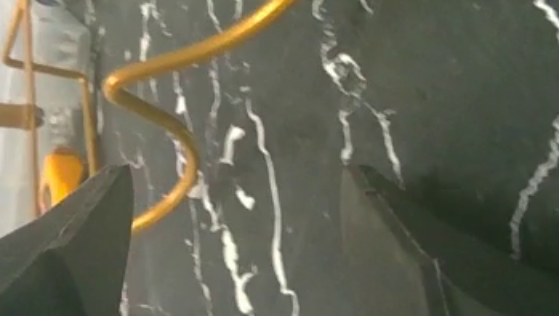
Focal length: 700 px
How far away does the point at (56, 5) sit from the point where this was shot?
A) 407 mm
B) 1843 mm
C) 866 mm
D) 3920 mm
A)
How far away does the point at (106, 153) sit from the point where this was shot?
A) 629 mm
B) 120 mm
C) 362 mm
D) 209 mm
C)
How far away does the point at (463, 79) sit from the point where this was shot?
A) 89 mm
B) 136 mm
B)
